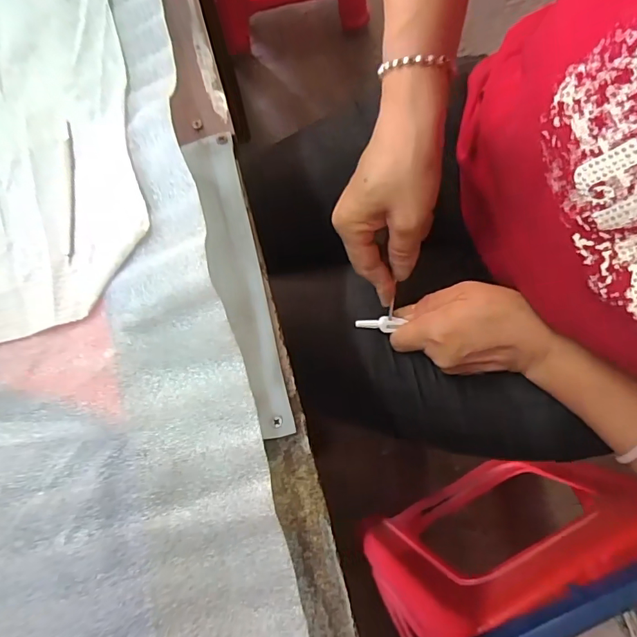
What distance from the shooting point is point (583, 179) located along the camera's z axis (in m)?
0.201

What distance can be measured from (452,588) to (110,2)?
1.968ft

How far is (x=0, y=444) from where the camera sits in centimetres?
26.5

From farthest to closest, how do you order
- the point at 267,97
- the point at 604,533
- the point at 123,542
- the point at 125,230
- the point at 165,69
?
1. the point at 267,97
2. the point at 604,533
3. the point at 165,69
4. the point at 125,230
5. the point at 123,542

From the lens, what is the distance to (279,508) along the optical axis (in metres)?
0.254

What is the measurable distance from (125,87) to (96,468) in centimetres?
26.1

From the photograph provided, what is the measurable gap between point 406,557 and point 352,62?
110.8 cm

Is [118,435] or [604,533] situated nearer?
[118,435]

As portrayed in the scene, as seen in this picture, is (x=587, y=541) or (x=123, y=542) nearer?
(x=123, y=542)

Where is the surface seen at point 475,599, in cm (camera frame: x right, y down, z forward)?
(14.6, 26.2, 42.7)

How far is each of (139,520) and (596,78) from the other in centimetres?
29.6

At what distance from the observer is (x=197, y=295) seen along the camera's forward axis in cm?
25.2

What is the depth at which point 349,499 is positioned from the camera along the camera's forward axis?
2.857 ft

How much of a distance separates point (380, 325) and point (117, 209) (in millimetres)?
208

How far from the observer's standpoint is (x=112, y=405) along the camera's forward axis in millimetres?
264

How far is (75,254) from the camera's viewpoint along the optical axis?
0.965 ft

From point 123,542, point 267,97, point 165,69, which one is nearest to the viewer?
point 123,542

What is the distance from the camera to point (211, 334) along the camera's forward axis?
256 millimetres

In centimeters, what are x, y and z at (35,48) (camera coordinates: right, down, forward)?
(-20.8, -19.8, 33.6)

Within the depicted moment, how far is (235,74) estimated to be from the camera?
1099 millimetres

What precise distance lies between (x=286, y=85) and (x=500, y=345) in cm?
103.2

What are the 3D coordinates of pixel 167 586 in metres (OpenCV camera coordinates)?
(-0.080, 0.141, 0.241)

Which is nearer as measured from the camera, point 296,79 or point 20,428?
point 20,428
